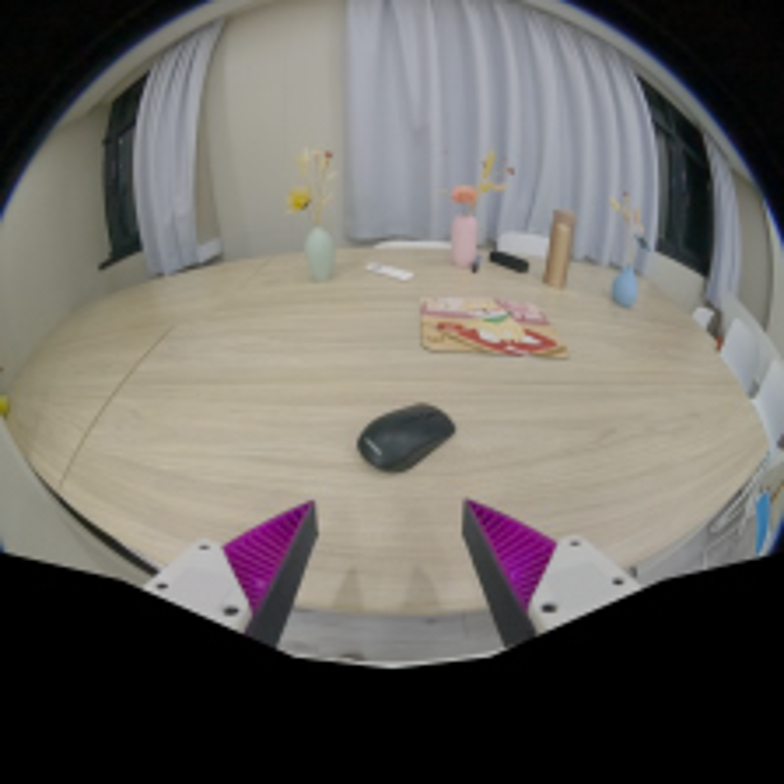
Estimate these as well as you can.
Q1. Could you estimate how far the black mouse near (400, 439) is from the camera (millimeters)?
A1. About 301 mm.

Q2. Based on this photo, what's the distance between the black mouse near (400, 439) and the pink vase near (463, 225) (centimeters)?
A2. About 63.9 cm.

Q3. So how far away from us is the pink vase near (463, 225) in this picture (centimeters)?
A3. About 69.3 cm.

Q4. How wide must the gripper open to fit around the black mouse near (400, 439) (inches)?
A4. About 2.1 in.

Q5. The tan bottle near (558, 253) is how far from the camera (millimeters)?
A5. About 643 mm.

